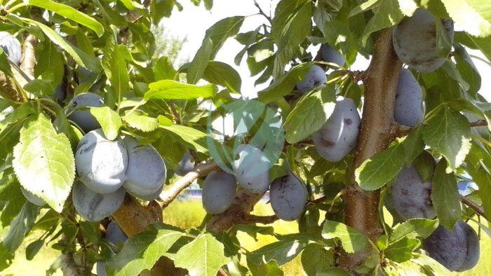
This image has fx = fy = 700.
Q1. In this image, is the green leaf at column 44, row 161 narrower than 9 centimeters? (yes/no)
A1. yes

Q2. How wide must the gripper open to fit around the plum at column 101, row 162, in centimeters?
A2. 3.8

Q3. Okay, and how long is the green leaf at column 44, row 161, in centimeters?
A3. 6.9

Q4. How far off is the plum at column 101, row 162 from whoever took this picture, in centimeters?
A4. 49.8

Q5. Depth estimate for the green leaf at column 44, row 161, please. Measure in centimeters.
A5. 47.7

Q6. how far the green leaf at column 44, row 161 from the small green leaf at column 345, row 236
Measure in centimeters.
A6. 22.5

